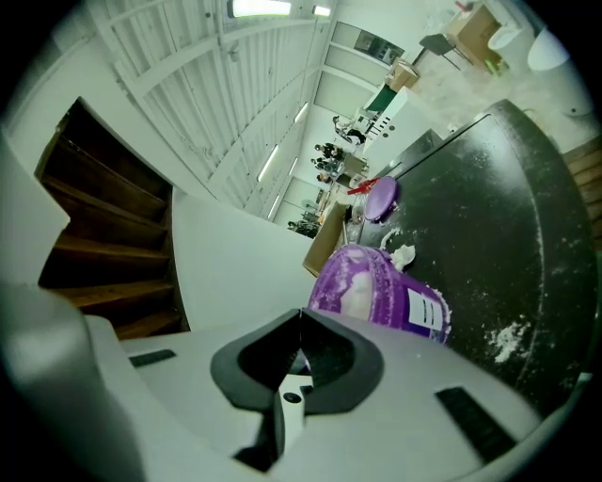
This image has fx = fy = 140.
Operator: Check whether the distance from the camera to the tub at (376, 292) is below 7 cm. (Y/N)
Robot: N
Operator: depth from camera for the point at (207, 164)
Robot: 169.6 cm
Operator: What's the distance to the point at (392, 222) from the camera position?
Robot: 33.7 cm
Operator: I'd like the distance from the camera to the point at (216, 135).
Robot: 156.5 cm
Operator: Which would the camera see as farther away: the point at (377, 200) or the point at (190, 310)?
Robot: The point at (190, 310)
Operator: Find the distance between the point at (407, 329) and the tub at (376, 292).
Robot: 5.0 cm
